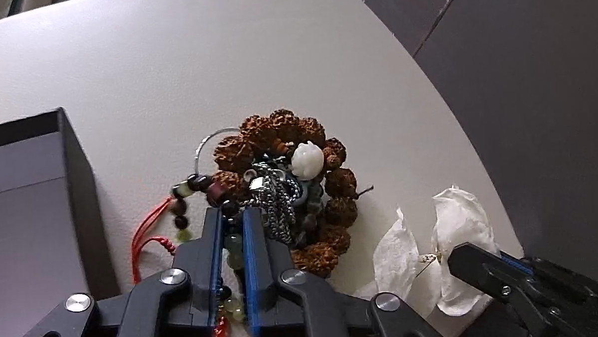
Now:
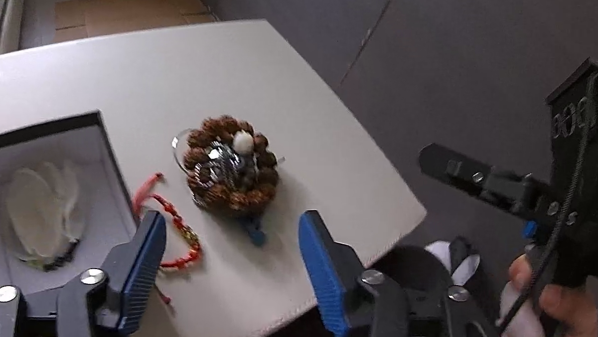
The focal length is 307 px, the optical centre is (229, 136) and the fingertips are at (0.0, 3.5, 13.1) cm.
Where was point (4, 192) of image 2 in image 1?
out of view
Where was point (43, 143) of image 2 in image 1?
out of view
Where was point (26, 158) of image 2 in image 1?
out of view
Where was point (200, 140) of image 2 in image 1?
[235, 158]
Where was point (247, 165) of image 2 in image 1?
[311, 196]
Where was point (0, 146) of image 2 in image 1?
out of view
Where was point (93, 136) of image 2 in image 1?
[52, 146]
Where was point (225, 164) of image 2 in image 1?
[276, 199]
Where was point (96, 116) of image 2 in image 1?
[57, 115]
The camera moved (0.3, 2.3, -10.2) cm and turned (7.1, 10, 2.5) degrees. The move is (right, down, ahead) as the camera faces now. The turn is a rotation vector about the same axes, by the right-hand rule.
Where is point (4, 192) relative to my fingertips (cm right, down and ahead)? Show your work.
In image 1: out of view, so can't triangulate
Depth ≈ 18.8 cm
Right of the camera ≈ -17.4 cm
Down from the camera ≈ 4.3 cm
From the fingertips = (right, down, depth) - fingertips = (-17.4, 4.3, 18.8) - (0.0, 3.5, 13.1) = (-17.4, 0.8, 5.7) cm
Is that point where the fingertips would close? no
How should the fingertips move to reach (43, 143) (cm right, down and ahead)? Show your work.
In image 1: out of view, so can't triangulate
Depth ≈ 19.3 cm
Right of the camera ≈ -13.5 cm
Down from the camera ≈ 0.4 cm
From the fingertips = (right, down, depth) - fingertips = (-13.5, 0.4, 19.3) - (0.0, 3.5, 13.1) = (-13.5, -3.1, 6.2) cm
Is that point where the fingertips would close? no
